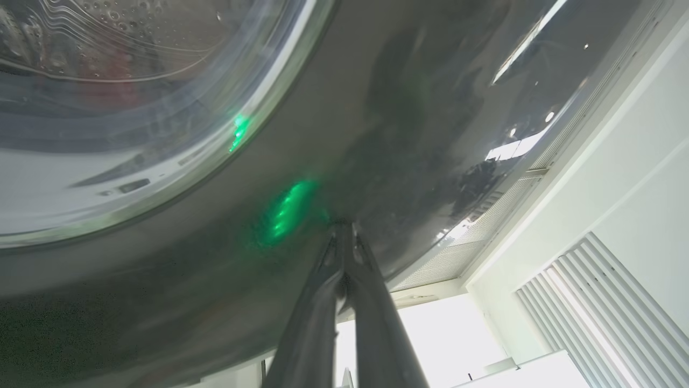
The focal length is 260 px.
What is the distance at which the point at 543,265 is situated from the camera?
188.5cm

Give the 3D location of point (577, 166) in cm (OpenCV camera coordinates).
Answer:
(151.0, -12.8, 164.0)

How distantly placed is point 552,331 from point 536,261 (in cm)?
50.2

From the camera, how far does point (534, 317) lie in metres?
1.970

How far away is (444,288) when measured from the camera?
2653mm

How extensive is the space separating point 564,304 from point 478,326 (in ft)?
2.446

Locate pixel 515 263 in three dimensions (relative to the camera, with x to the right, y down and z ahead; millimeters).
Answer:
(1410, 631, 2114)

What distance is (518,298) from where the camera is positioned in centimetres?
210.8

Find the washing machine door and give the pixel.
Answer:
(409, 107)

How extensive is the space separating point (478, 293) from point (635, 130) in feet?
5.921

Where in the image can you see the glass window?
(107, 81)

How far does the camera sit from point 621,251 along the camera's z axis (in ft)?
4.805

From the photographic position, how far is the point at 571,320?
5.669ft

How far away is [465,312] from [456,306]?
0.282 ft

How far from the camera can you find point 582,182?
1.622m

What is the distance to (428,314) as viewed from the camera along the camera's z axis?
2.404 metres
